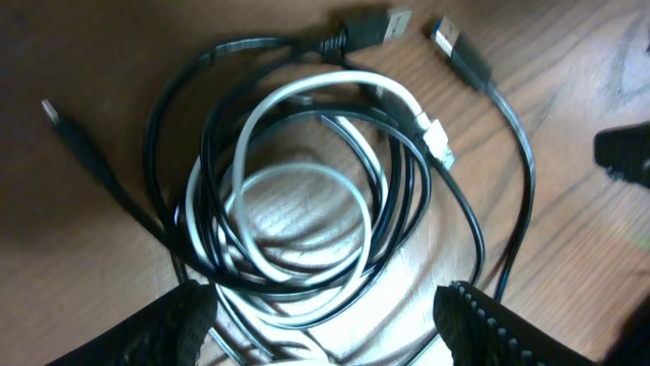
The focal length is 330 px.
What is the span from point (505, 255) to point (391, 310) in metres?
0.080

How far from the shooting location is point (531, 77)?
18.5 cm

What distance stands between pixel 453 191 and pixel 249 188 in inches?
4.19

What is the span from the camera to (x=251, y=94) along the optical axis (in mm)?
137

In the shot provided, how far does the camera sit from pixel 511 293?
0.206 meters

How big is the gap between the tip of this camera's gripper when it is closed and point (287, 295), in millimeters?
57

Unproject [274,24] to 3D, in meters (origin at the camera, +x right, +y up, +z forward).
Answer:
(-0.022, 0.066, 0.136)

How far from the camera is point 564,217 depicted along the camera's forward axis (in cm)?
21.1

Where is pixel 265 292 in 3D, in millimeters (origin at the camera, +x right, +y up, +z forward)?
(-27, -47, 142)

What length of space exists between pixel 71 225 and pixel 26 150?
3.0 centimetres

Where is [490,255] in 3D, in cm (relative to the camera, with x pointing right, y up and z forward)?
(9.6, -4.3, 19.5)

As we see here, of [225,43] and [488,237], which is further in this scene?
[488,237]

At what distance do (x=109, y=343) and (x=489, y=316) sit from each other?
79 mm

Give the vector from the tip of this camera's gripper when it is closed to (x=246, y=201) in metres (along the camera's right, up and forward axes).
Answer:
(-0.034, 0.026, 0.048)

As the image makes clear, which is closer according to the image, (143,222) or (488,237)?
(143,222)

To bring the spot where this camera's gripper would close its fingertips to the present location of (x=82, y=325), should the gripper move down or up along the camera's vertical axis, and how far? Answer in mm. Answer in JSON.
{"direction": "down", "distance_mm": 23}

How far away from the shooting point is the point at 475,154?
0.180 metres

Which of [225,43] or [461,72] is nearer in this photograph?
[225,43]

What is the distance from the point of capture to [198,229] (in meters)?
0.133

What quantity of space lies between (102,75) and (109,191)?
4.3cm

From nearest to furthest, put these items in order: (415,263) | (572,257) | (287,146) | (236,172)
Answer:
(236,172) < (287,146) < (415,263) < (572,257)

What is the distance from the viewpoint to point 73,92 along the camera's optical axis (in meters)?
0.117

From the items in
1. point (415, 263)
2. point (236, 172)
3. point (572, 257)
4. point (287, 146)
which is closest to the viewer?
point (236, 172)

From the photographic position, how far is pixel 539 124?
192mm

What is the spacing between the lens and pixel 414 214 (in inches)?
6.78

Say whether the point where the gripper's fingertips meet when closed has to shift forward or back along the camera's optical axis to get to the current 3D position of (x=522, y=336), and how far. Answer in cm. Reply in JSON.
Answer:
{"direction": "back", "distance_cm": 3.1}

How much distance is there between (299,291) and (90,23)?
5.15 inches
